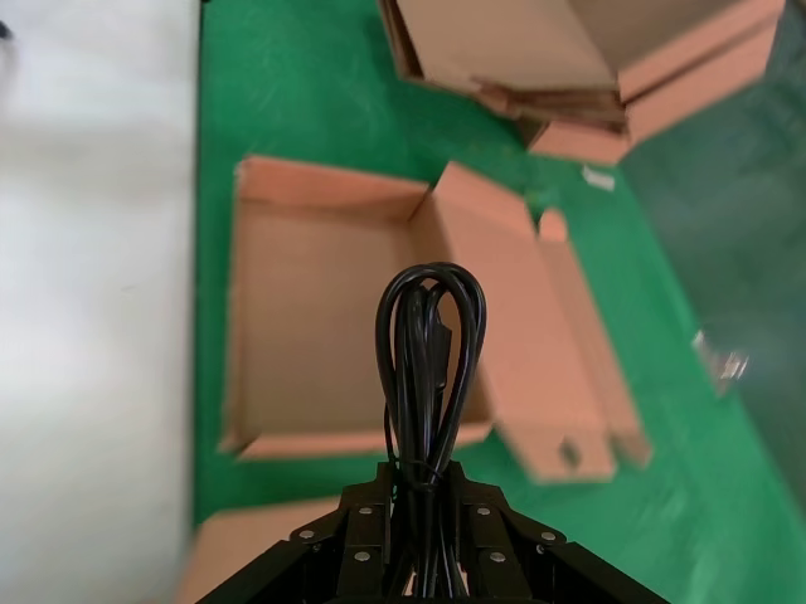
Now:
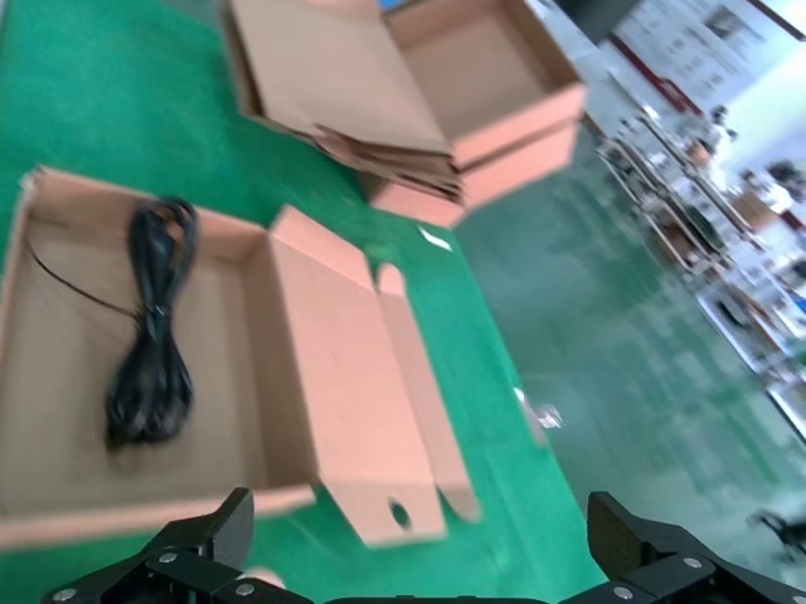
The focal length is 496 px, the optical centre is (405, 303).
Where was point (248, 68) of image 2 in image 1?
[403, 30]
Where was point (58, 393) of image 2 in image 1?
[277, 342]
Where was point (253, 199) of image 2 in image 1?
[413, 157]
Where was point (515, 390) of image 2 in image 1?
[693, 336]
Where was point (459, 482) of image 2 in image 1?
[631, 429]
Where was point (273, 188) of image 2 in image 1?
[431, 144]
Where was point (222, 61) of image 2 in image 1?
[376, 24]
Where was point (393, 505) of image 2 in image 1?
[566, 446]
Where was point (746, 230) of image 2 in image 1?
out of view
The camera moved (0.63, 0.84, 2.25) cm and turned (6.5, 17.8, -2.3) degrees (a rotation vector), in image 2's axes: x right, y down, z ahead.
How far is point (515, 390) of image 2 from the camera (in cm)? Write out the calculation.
Same point in image 1: (693, 336)
Lens distortion: small
With the camera's turn undone = (693, 336) rotated by (-6.5, -17.8, 2.3) degrees = (514, 394)
Parallax in y = 394 - 390 = 4 px, too small to triangulate
Estimated depth: about 65.7 cm
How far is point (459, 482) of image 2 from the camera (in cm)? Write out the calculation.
Same point in image 1: (631, 429)
Lens distortion: small
With the camera's turn undone = (631, 429) rotated by (-6.5, -17.8, 2.3) degrees = (462, 483)
Parallax in x = 462 - 459 = 3 px, too small to triangulate
Estimated depth: about 49.3 cm
